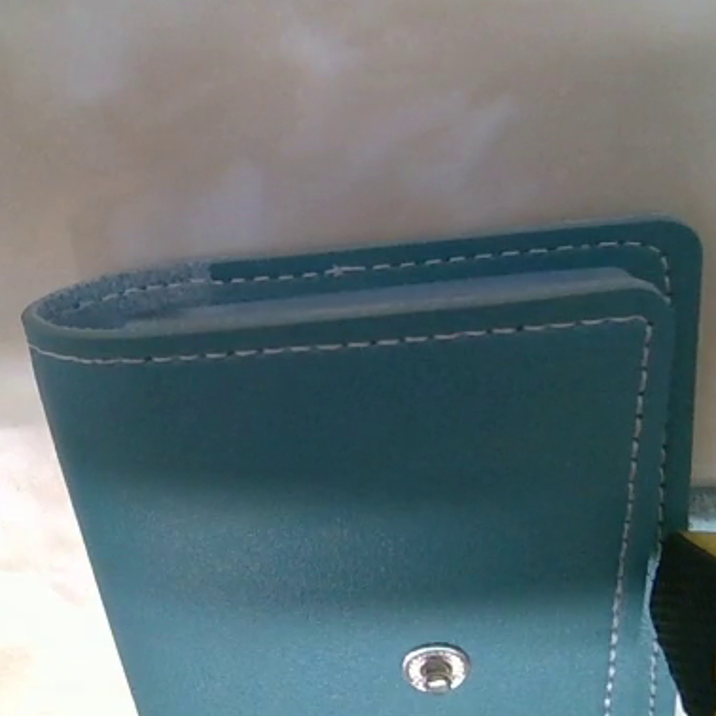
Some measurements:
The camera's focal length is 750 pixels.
In which direction and by how much should the end effector translate sideways to align with the teal card holder @ (x=375, y=476)? (Unit: cm) right by 1.0
Up-down offset from the TCP line to the teal card holder @ (x=375, y=476), per the wrist camera? (Unit: cm) up by 1.5
